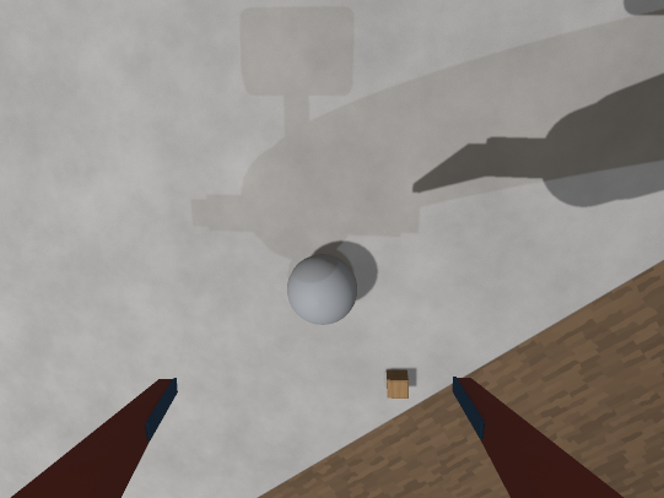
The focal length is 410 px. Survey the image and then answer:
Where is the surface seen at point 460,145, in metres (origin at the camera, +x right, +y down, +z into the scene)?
(0.099, -0.080, 0.317)

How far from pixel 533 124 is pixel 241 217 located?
0.790ft

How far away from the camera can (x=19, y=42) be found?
32.4 cm

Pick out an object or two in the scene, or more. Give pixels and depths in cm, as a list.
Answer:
- cube (397,384): 36.1 cm
- ball (322,290): 30.3 cm

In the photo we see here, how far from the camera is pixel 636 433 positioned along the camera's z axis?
1.07 m

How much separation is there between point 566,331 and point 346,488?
0.75 m

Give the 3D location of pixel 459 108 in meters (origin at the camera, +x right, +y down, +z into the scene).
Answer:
(0.096, -0.106, 0.310)

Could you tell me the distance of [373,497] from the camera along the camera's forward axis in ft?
3.96

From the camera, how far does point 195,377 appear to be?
15.80 inches

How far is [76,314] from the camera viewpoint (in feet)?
1.29

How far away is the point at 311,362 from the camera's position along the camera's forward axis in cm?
38.4

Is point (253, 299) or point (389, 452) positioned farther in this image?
point (389, 452)

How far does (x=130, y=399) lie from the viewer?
1.368 ft

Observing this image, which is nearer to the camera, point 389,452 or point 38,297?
point 38,297

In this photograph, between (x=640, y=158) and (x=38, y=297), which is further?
(x=38, y=297)

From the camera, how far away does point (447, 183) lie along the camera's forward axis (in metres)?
0.33

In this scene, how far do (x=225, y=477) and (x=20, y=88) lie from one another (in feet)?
1.38

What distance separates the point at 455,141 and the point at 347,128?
84 mm
